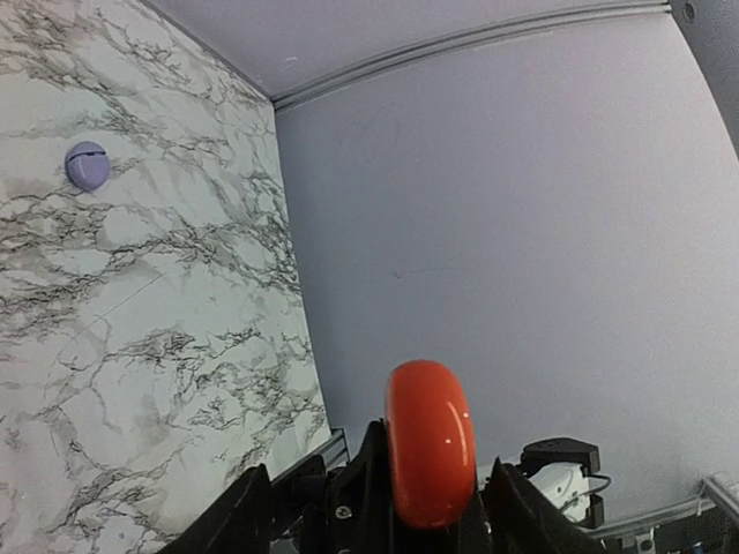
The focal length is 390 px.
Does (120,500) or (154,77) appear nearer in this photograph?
(120,500)

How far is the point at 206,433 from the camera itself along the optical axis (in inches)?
15.96

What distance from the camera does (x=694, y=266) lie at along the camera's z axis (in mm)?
564

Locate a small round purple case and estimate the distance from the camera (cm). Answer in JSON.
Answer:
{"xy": [87, 164], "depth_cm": 29.7}

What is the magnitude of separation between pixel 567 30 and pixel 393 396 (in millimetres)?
889

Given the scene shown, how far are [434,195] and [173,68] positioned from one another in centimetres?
50.7

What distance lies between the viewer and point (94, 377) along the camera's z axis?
286 millimetres

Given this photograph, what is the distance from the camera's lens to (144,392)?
338 millimetres

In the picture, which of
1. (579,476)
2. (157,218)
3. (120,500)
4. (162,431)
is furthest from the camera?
(157,218)

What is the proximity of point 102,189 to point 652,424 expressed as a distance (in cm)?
91.9

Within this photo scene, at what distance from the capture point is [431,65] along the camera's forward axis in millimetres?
729

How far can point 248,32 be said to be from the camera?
57.8 cm

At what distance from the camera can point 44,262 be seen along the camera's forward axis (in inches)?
10.11

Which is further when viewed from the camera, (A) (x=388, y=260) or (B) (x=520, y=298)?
(A) (x=388, y=260)

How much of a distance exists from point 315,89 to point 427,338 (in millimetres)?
586

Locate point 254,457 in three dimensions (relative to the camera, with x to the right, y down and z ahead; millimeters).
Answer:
(-164, 232, 473)

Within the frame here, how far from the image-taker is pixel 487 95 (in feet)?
2.28

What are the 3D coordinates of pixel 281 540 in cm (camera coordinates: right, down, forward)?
(-13.5, 36.2, 45.9)
